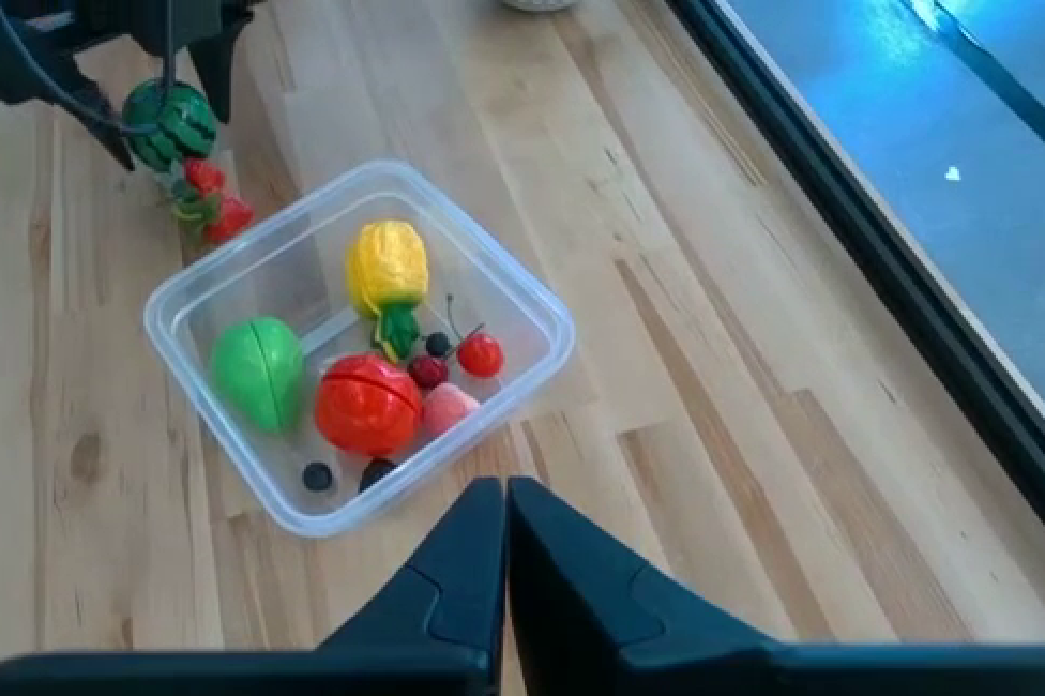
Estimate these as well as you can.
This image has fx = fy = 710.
When pixel columns are numbered from the right, which object has the smaller column index, the striped green melon or the red tomato at 367,392?
(A) the red tomato (B) the striped green melon
Answer: A
Which of the tupperware or the red tomato at 367,392 would throw a shadow covering more area if both stood equally far from a single light?
(A) the red tomato (B) the tupperware
Answer: B
Should I tell a person facing the camera to turn to their right from the striped green melon to find the red tomato at 367,392?
(A) no (B) yes
Answer: A
If a camera's view just spans the red tomato at 367,392, would the tupperware at that same distance fit inside it too?
(A) no (B) yes
Answer: A
